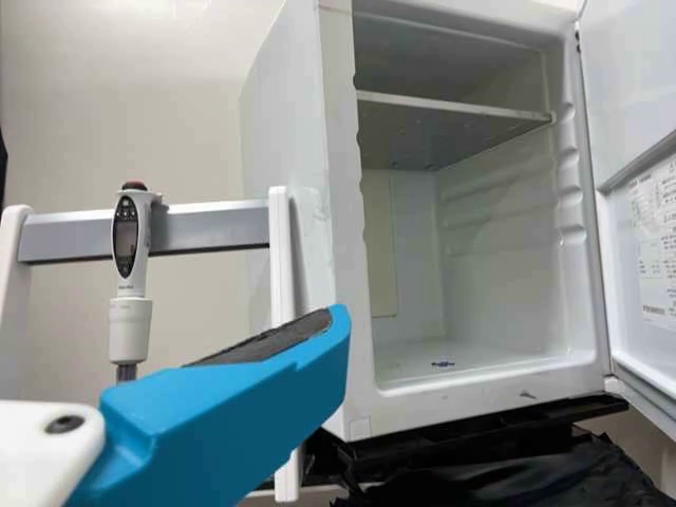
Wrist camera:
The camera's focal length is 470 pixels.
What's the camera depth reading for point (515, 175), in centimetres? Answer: Measured from the camera, point (515, 175) is 53 centimetres away.
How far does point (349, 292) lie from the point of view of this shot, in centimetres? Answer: From where the picture was taken, point (349, 292) is about 38 centimetres away.
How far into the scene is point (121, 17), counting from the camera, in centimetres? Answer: Point (121, 17) has a depth from the camera of 104 centimetres.
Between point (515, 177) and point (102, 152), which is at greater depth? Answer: Given point (515, 177) and point (102, 152), the farther one from the lens is point (102, 152).
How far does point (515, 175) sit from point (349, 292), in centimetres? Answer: The straight-line distance between point (349, 292) and point (515, 175) is 27 centimetres.
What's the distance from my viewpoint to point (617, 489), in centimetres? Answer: The camera sees point (617, 489) at a depth of 38 centimetres.
